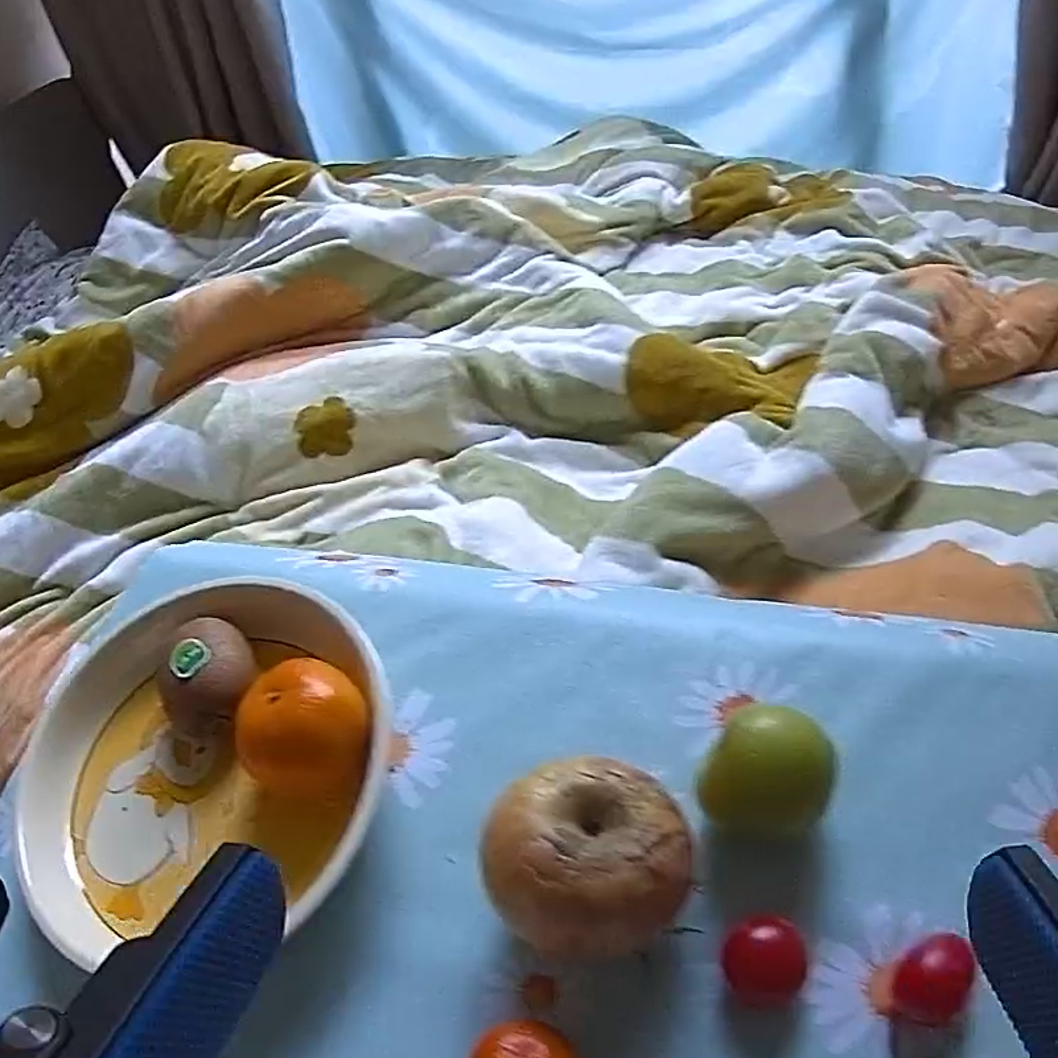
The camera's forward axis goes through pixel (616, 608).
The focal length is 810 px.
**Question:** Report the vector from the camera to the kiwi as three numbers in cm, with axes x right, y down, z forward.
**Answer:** (-18.4, 1.9, 32.7)

